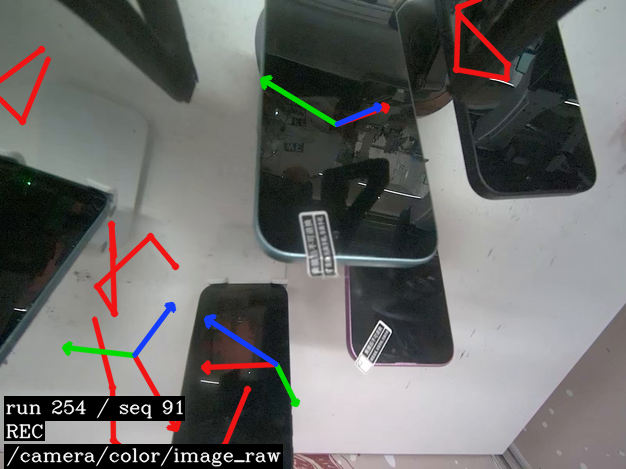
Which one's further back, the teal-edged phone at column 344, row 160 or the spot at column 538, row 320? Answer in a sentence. Of the teal-edged phone at column 344, row 160 and the spot at column 538, row 320, the more remote from the camera is the spot at column 538, row 320.
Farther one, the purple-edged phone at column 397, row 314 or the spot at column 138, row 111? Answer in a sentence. Depth comparison of the purple-edged phone at column 397, row 314 and the spot at column 138, row 111: the farther is the spot at column 138, row 111.
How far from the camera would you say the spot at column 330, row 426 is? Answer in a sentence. Measured from the camera, the spot at column 330, row 426 is 15.3 inches away.
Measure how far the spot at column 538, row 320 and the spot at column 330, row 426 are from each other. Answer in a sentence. The distance of the spot at column 538, row 320 from the spot at column 330, row 426 is about 13.3 inches.
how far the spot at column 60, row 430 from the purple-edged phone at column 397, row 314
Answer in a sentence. Measured point to point, the spot at column 60, row 430 and the purple-edged phone at column 397, row 314 are 16.5 inches apart.
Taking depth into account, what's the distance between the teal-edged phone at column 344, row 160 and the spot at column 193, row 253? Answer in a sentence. The direct distance between the teal-edged phone at column 344, row 160 and the spot at column 193, row 253 works out to 8.0 inches.
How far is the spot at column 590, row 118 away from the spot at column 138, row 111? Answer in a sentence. The Euclidean distance from the spot at column 590, row 118 to the spot at column 138, row 111 measures 16.7 inches.
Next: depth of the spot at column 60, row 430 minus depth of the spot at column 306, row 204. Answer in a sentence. Relative to the spot at column 306, row 204, the spot at column 60, row 430 is further back by 8.8 inches.
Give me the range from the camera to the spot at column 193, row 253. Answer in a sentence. The z-distance from the camera to the spot at column 193, row 253 is 10.1 inches.
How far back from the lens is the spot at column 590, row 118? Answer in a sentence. Judging by eye, the spot at column 590, row 118 is 10.3 inches from the camera.
